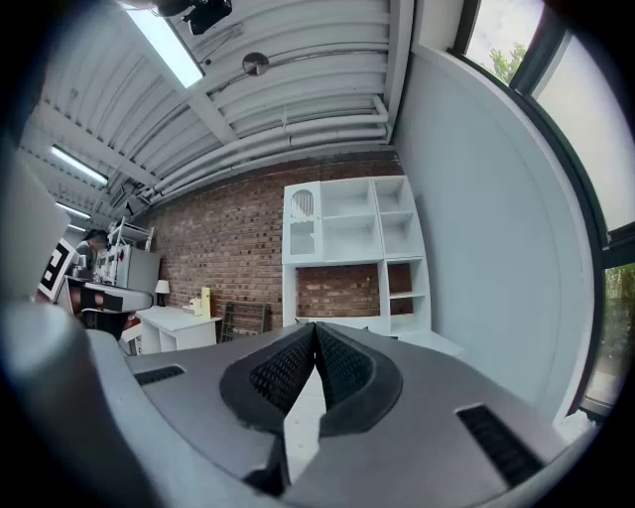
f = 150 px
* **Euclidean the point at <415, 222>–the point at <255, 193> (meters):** 1.65
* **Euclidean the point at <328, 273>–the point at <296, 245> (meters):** 0.42
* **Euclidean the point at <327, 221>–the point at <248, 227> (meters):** 0.93
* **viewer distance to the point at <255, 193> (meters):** 1.64
